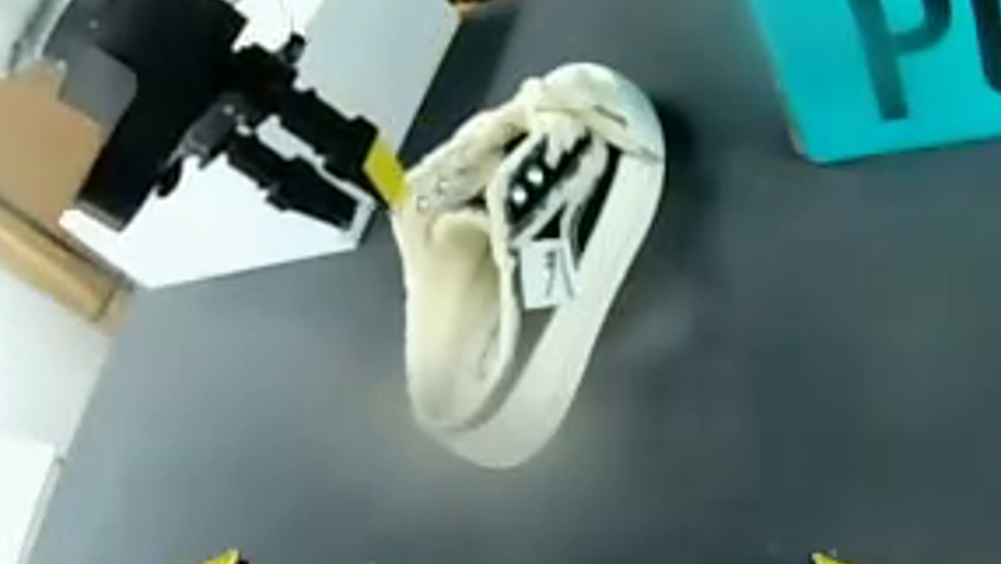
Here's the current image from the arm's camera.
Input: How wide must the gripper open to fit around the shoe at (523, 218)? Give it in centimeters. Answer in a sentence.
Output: The estimated width of the shoe at (523, 218) is 11.9 cm.
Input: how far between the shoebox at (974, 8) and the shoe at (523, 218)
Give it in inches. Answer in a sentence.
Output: The distance separating the shoebox at (974, 8) and the shoe at (523, 218) is roughly 9.7 in.
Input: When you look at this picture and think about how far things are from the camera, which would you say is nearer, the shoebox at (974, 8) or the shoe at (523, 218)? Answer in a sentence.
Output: Of the shoebox at (974, 8) and the shoe at (523, 218), the lower depth value goes to the shoebox.
